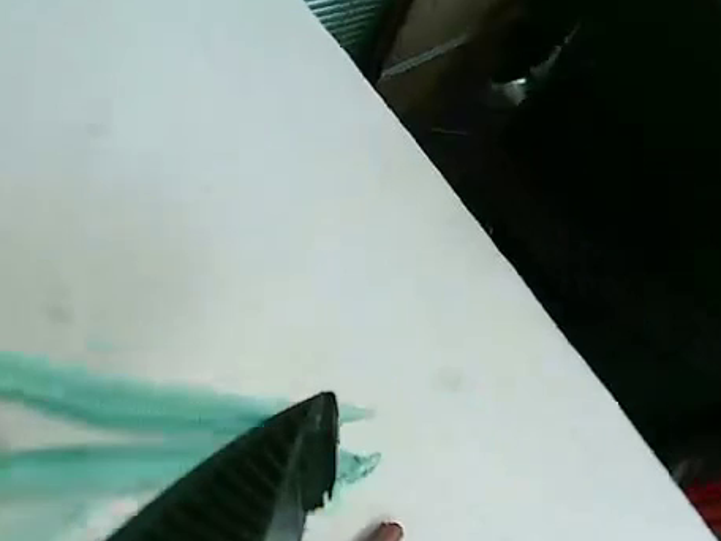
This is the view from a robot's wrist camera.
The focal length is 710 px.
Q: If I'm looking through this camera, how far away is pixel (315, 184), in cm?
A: about 47.4cm
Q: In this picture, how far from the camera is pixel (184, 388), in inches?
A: about 14.6in
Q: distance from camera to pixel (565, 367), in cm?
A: about 48.4cm
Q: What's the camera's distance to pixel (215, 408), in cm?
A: about 37.1cm
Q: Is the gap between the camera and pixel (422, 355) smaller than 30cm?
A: nope
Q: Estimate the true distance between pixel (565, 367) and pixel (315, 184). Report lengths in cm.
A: about 21.1cm
